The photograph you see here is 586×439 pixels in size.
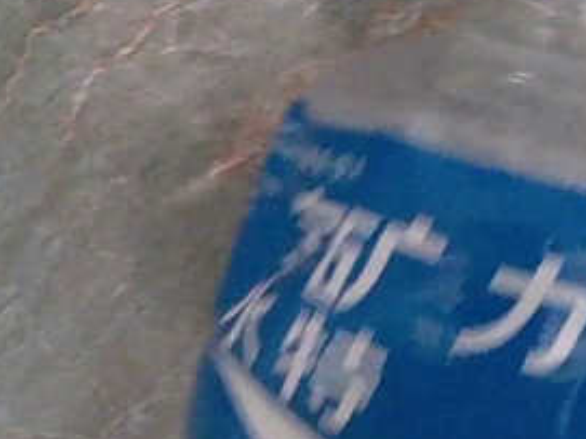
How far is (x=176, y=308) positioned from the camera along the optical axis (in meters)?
0.142

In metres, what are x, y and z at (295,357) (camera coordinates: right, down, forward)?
(0.000, 0.013, 0.080)

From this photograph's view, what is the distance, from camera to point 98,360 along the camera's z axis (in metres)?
0.147

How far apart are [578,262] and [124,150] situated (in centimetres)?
8.5

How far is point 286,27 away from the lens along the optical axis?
0.422ft

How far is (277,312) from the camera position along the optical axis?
8.3cm

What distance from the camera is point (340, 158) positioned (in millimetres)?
83

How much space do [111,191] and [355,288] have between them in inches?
2.80

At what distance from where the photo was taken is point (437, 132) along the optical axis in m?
0.079

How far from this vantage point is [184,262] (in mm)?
140

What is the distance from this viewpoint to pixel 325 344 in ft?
0.258

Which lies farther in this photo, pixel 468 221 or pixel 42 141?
pixel 42 141

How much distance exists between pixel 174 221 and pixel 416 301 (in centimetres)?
7.1

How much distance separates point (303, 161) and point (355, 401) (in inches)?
1.01

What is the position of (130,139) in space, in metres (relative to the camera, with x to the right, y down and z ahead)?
(-0.025, -0.012, 0.136)

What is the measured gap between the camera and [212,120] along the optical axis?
13.4 centimetres

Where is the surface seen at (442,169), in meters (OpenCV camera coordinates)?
(0.014, -0.004, 0.077)

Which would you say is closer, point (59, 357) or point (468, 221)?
point (468, 221)

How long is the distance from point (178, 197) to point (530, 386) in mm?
80

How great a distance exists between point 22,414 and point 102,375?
0.018 metres
